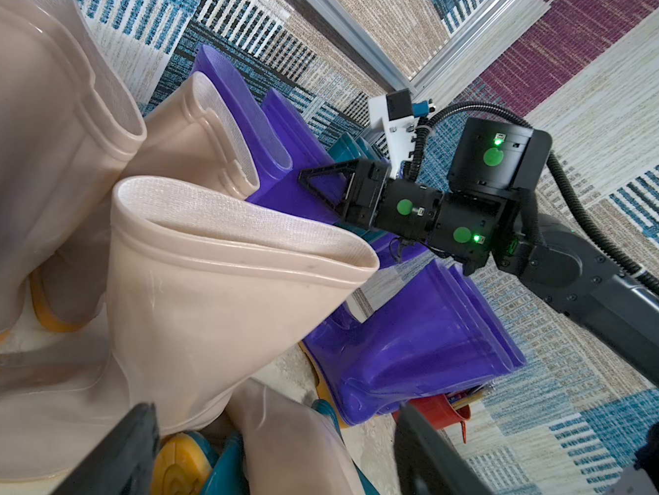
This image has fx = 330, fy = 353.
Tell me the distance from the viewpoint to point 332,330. 59.4 centimetres.
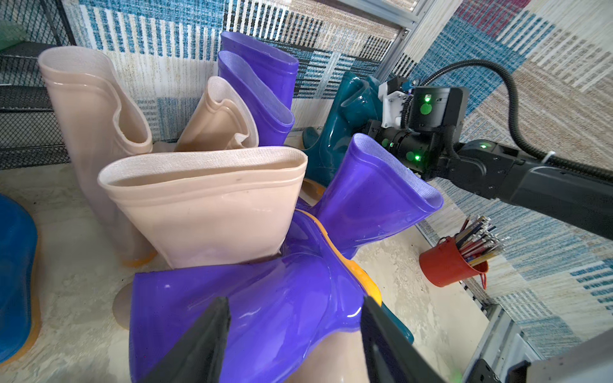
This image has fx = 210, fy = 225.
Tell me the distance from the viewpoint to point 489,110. 57.0 centimetres.
